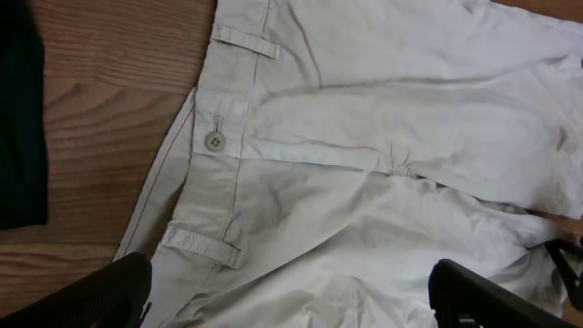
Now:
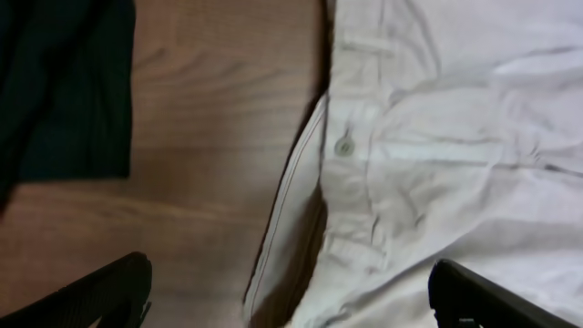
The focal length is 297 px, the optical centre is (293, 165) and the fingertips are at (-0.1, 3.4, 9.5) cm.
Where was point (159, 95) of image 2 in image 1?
[77, 132]
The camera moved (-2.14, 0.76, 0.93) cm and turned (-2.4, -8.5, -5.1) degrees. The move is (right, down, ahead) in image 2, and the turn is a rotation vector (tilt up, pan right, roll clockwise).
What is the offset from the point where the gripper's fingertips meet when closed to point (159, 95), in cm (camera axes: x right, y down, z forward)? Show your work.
Match in image 1: (77, 132)
Lens distortion: small, but the point shifts too little to triangulate reliably
Depth by eye ≈ 23.4 cm
Right of the camera = (x − centre x) × depth ÷ focal length = (159 − 293) × 23.4 ÷ 297 = -10.6 cm
Down from the camera = (y − centre y) × depth ÷ focal length = (95 − 165) × 23.4 ÷ 297 = -5.5 cm
Offset = (right, down, depth) − fingertips = (-10.6, -5.5, 23.4) − (-0.1, 3.4, 9.5) = (-10.5, -8.9, 13.9) cm
Between the fingers? no
